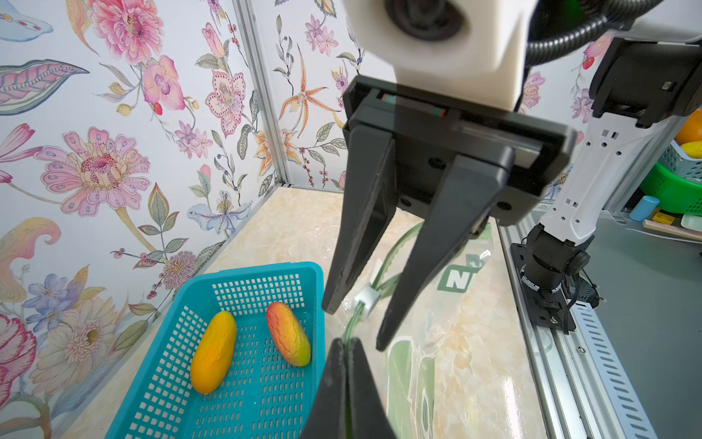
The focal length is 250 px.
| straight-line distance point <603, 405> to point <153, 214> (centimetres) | 84.1 |
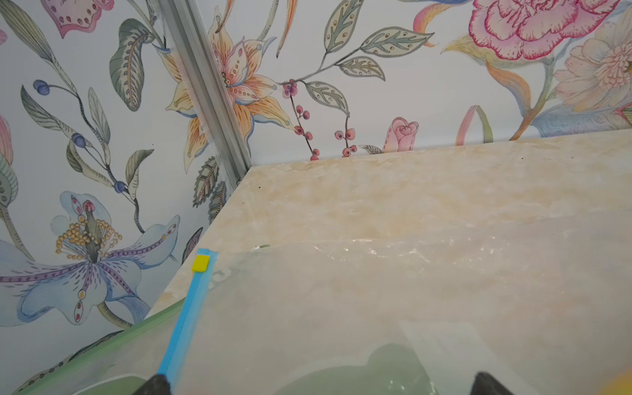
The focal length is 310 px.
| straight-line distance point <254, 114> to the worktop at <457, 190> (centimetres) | 32.3 |
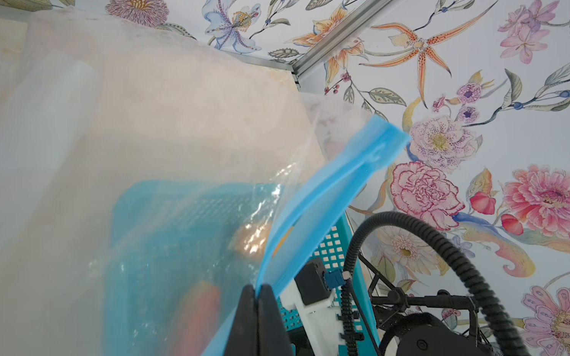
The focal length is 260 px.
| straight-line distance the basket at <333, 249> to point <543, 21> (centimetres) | 51.0 |
